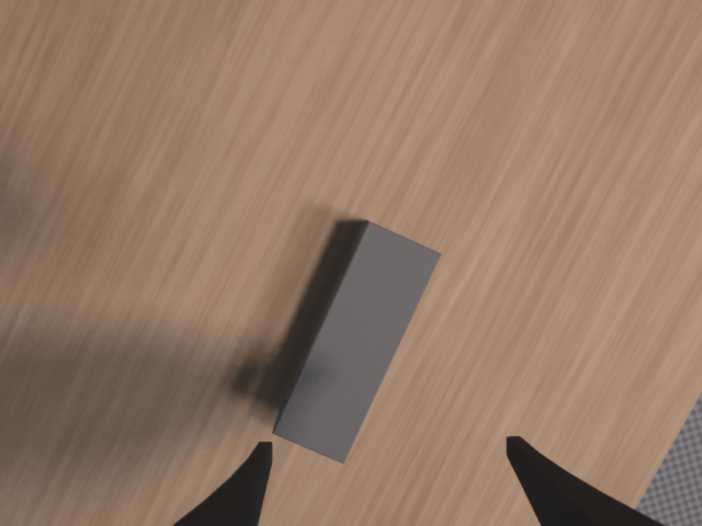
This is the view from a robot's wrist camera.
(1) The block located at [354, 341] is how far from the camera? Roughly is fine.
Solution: 294 mm.
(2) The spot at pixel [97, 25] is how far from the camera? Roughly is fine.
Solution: 321 mm.
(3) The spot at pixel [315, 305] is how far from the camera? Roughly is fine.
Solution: 339 mm.
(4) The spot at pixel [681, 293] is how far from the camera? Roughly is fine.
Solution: 341 mm.
